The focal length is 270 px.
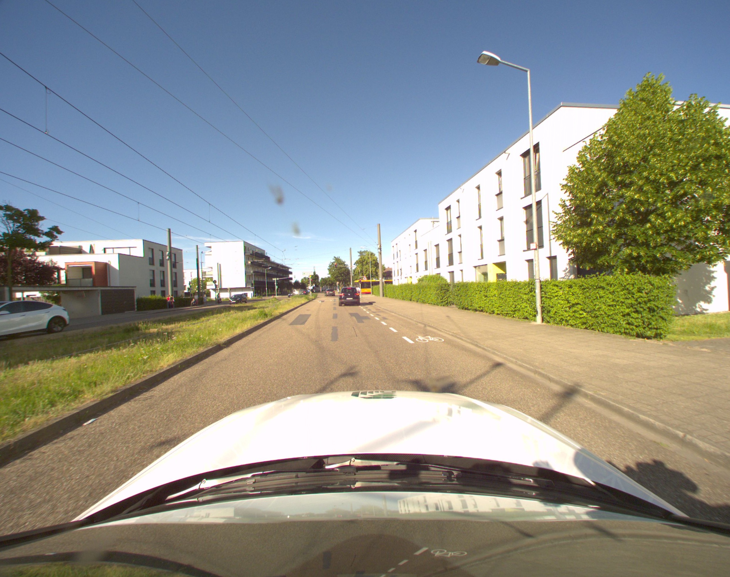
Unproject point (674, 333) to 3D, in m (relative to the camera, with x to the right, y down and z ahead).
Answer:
(7.04, 1.05, 6.33)

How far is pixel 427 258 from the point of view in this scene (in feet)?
98.0

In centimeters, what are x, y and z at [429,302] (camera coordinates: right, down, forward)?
(441, 112, 2015)

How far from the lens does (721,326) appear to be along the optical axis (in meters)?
6.47

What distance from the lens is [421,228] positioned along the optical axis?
104 feet

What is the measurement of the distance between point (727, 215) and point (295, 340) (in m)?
11.2

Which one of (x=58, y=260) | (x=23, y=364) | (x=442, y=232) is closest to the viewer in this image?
(x=23, y=364)

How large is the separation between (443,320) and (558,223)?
5.21m

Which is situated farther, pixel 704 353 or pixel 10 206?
pixel 10 206

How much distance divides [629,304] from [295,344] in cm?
828

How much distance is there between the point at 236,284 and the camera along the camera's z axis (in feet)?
258

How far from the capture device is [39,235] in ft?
49.2

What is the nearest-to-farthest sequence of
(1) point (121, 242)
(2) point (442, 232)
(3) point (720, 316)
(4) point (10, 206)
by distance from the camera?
(3) point (720, 316)
(4) point (10, 206)
(2) point (442, 232)
(1) point (121, 242)

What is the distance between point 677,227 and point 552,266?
750 centimetres

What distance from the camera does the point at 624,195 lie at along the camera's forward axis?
6.35 m

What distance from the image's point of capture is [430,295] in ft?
63.5

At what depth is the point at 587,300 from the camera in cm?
744

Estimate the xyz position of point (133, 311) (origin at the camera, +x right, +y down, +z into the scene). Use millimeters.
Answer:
(-24643, 2517, 28468)

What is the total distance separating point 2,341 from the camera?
10578mm

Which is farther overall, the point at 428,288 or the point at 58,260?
the point at 58,260

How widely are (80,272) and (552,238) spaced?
4458cm

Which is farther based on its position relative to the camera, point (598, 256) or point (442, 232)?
point (442, 232)

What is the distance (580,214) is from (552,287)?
2.31 meters
